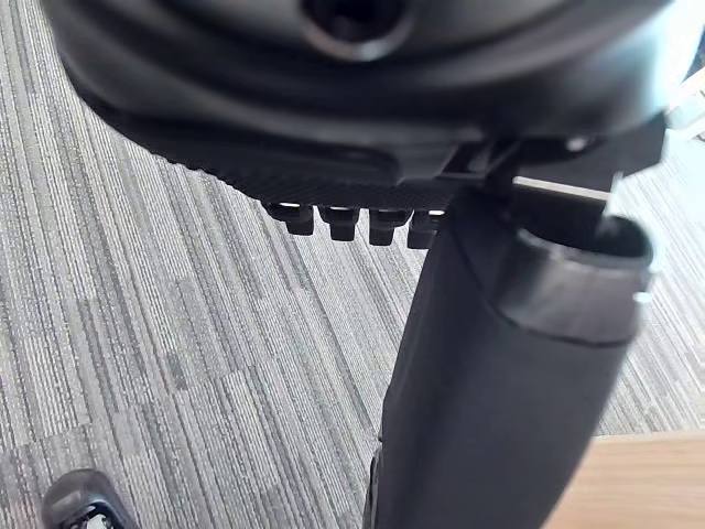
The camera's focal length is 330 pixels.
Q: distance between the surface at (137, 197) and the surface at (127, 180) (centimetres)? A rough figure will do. 3 cm
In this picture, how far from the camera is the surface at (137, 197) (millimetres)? 473 mm
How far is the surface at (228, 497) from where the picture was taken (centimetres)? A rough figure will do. 39 cm
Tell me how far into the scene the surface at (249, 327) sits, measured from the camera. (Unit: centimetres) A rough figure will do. 48 cm
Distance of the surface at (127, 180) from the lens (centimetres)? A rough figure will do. 48 cm
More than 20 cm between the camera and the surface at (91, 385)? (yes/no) Yes
